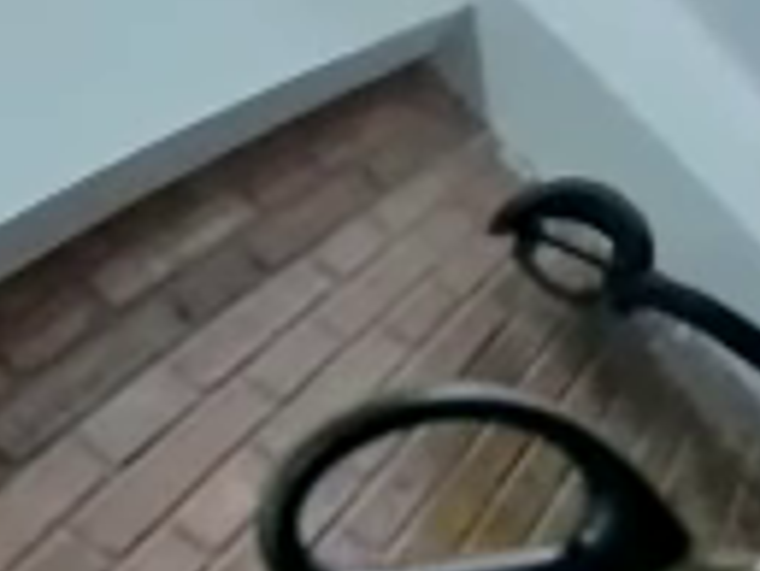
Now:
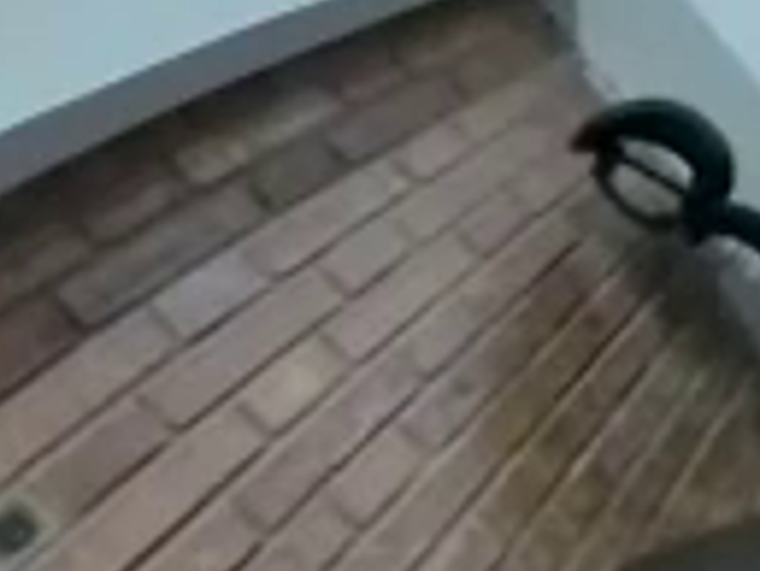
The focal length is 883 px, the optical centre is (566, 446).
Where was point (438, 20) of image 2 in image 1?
[347, 115]
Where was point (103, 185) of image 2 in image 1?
[20, 313]
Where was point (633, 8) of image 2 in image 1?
[540, 87]
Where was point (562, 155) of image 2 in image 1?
[482, 239]
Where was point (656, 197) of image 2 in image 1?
[579, 271]
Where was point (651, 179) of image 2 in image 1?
[572, 255]
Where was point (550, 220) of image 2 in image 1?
[476, 304]
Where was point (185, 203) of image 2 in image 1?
[106, 324]
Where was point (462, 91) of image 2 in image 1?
[377, 183]
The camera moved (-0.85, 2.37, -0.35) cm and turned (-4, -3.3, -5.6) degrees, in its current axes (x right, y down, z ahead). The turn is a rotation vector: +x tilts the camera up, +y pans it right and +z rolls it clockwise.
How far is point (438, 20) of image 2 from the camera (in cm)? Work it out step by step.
Match in image 1: (347, 115)
Lens distortion: too large to triangulate
Estimated depth ≈ 118.3 cm
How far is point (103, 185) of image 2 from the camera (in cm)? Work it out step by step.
Match in image 1: (20, 313)
Lens distortion: too large to triangulate
Estimated depth ≈ 77.1 cm
